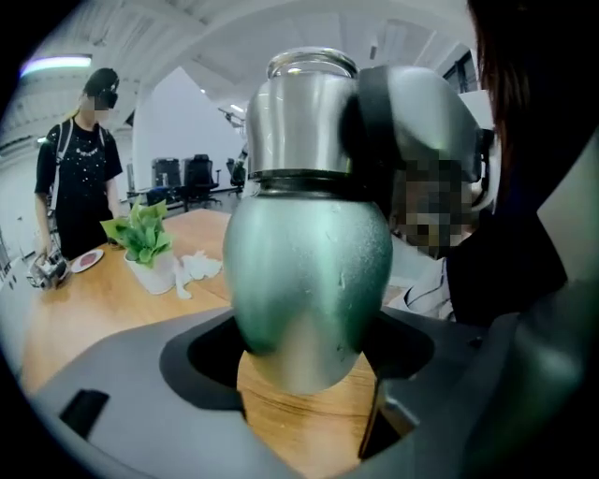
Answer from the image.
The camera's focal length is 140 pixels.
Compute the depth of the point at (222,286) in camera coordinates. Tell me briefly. The point at (222,286) sits 24.9 cm from the camera.
